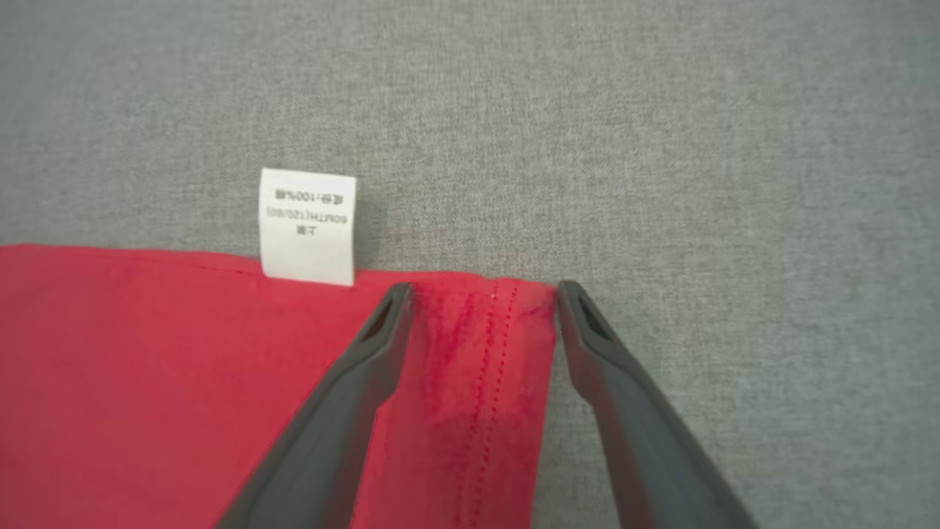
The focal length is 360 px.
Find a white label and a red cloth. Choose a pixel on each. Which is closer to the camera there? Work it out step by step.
White label: pixel (308, 199), depth ~ 9.7 cm
Red cloth: pixel (167, 350), depth ~ 11.7 cm
Comparison: 9.7 < 11.7
Answer: white label
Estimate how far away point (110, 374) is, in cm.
11.9
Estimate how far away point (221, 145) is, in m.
0.128
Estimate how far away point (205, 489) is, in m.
0.110
